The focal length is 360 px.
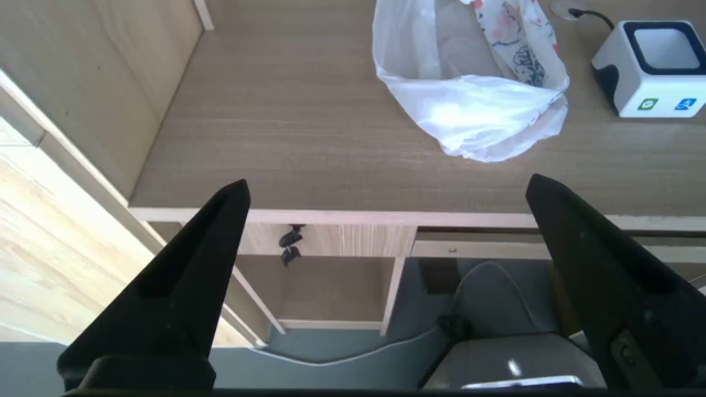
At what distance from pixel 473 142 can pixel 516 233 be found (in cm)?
16.3

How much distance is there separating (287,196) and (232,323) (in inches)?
17.85

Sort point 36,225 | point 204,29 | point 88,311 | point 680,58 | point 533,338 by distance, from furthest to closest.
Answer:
point 533,338, point 88,311, point 204,29, point 680,58, point 36,225

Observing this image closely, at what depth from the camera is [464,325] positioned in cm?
99.6

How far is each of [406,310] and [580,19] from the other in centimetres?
76.5

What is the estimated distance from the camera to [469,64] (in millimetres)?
503

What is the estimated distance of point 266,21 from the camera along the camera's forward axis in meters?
0.563

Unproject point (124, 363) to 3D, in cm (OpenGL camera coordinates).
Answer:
(-4.2, -2.8, -6.6)

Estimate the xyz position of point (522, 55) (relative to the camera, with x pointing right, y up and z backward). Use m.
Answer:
(0.209, 0.196, -0.461)

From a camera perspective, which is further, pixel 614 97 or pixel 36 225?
pixel 614 97

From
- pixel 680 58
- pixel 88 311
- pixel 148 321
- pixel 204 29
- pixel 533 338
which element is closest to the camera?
pixel 148 321

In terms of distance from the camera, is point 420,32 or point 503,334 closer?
point 420,32

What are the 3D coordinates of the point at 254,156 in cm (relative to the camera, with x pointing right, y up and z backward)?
(-11.7, 6.1, -41.5)

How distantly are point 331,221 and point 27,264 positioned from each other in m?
0.407

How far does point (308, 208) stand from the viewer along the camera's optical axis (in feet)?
1.242

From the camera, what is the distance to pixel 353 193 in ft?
1.280

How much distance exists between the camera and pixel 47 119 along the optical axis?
0.279 metres

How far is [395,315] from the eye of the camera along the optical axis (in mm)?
1016

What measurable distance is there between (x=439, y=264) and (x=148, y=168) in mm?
855

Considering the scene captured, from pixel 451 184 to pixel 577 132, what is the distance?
186 millimetres

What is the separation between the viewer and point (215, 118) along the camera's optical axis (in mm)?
446

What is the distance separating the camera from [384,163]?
413mm
